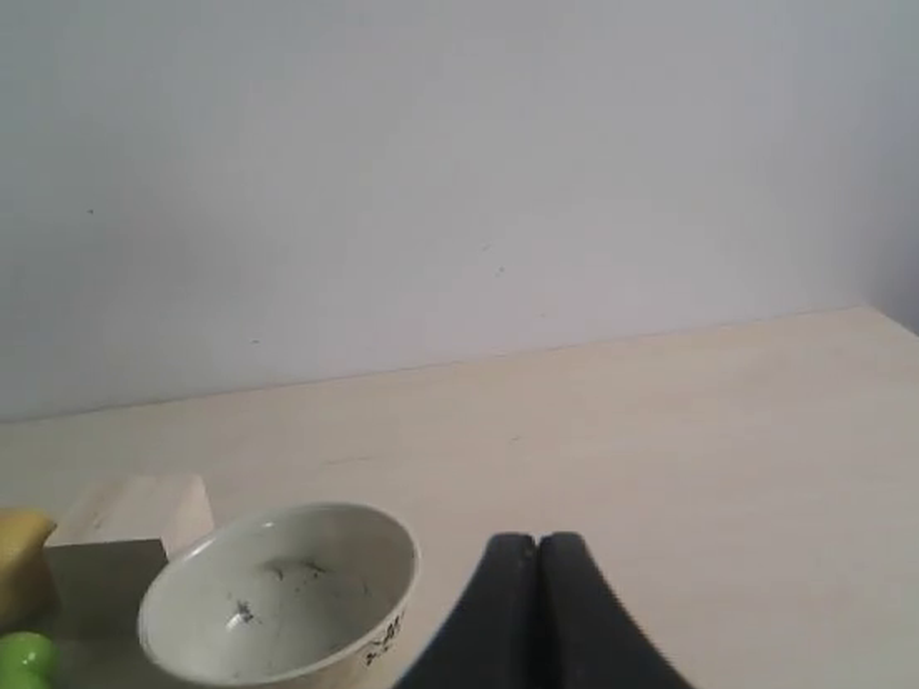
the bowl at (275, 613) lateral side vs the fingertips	left
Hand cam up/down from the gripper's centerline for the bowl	down
